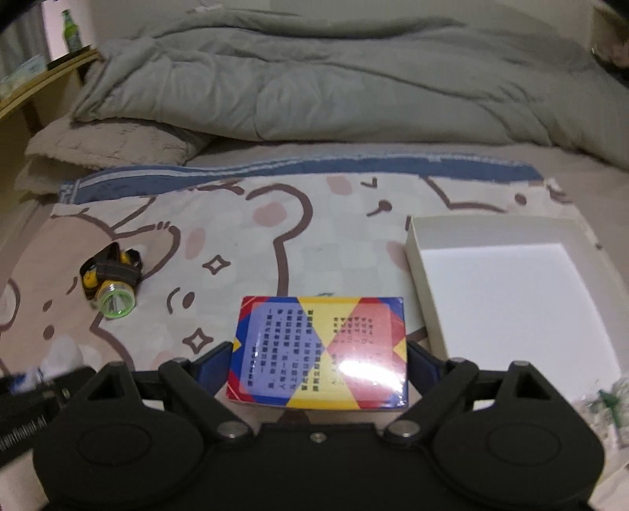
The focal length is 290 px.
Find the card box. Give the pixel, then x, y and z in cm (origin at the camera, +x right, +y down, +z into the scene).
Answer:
[320,349], at (0.0, 3.3, 12.5)

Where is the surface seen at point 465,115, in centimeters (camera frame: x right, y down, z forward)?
(30.5, -33.2, 49.7)

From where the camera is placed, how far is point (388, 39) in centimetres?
61.2

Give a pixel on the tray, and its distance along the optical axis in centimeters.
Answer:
(416,244), 28.0 centimeters

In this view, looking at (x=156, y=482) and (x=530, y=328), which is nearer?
(x=156, y=482)

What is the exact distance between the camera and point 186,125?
1.569 feet

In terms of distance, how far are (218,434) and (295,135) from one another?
56.2 cm

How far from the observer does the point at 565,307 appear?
0.879 ft

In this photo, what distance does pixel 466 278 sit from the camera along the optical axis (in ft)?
1.010

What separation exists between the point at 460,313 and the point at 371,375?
0.208 metres

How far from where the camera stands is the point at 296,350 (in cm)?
12.5

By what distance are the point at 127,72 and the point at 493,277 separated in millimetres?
702

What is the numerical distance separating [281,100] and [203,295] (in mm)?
400

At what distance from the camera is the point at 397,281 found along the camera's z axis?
31.2cm

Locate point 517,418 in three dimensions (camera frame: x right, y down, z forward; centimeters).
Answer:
(4.6, 3.4, 5.0)

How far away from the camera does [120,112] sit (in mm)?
400

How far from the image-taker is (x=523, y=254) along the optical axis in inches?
12.74

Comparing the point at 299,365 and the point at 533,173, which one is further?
the point at 533,173

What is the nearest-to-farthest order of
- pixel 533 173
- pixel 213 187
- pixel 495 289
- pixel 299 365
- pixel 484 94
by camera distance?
1. pixel 299 365
2. pixel 495 289
3. pixel 213 187
4. pixel 533 173
5. pixel 484 94
